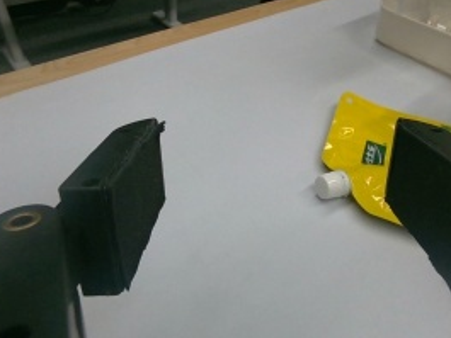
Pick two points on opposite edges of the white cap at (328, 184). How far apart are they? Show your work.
True size ≈ 2.6 cm
Endpoints: (315, 184), (349, 184)
Size in the image = 349 - 315 = 34 px
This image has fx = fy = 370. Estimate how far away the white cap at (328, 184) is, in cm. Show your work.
Distance from the camera = focal length · true size / size in the image = 370 · 2.6 / 34 = 28.3 cm
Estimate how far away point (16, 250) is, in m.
0.063
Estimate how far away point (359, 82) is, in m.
0.435
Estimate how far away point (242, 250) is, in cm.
25.3
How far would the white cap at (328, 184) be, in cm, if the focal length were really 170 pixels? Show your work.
Distance from the camera = focal length · true size / size in the image = 170 · 2.6 / 34 = 13.0 cm
